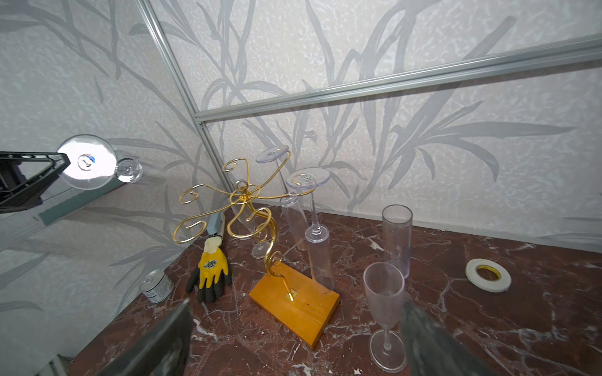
**Question:** I need the actual distance from the surface at (49, 86) to the surface at (399, 70), not the on-screen one. Measure in centimeters. Format: JSON
**Answer:** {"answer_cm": 89.0}

**Question:** Find the distance between the surface at (219, 251) and the surface at (522, 74). Measure in centimeters. Format: JSON
**Answer:** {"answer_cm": 86.0}

**Question:** Which lies at the greater depth: the surface at (522, 74) or the surface at (282, 138)? Format: JSON
**Answer:** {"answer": "surface at (282, 138)"}

**Question:** what is distance of the surface at (219, 251) to the camera
Measure in centimeters. Format: JSON
**Answer:** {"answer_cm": 72.5}

**Question:** Could you work out the distance between the surface at (415, 193) and the surface at (282, 138), in centimeters? Format: JSON
**Answer:** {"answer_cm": 45.9}

**Question:** Which one is less deep in the scene, the surface at (360, 61) or the surface at (415, 193)? Format: JSON
**Answer:** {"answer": "surface at (360, 61)"}

